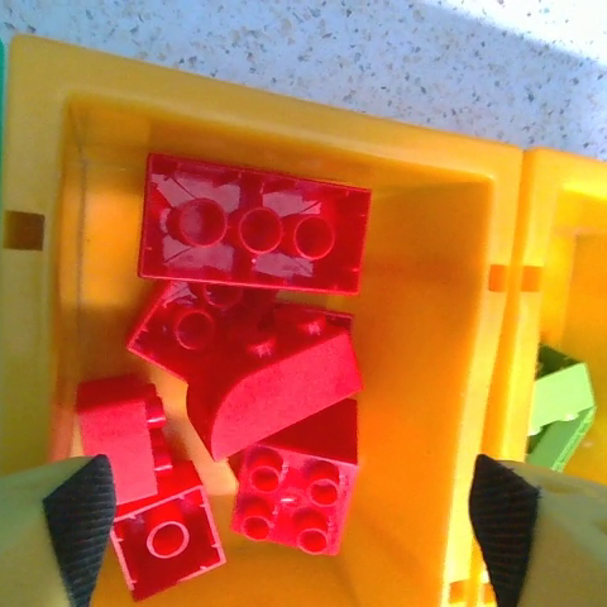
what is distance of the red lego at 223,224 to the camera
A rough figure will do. roughly 13 centimeters
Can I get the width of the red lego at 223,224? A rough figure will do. roughly 3 centimeters
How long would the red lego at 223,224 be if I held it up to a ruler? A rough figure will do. roughly 6 centimeters
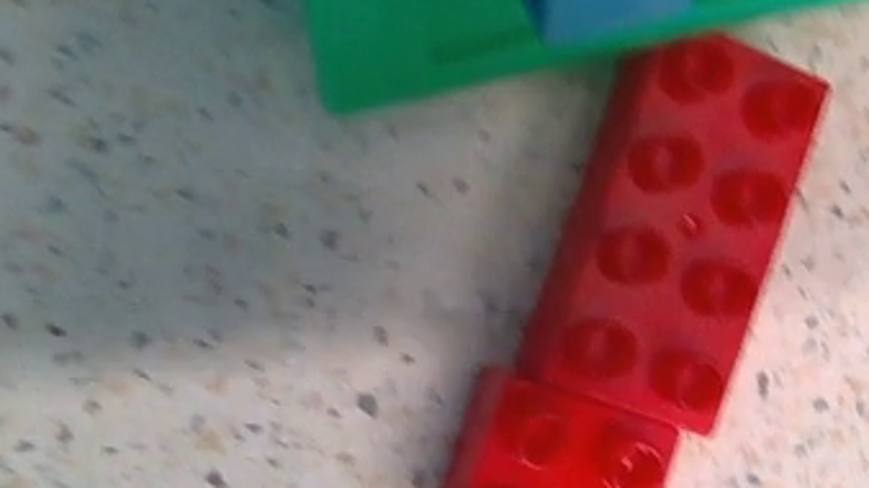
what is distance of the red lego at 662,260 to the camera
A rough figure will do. roughly 16 centimeters
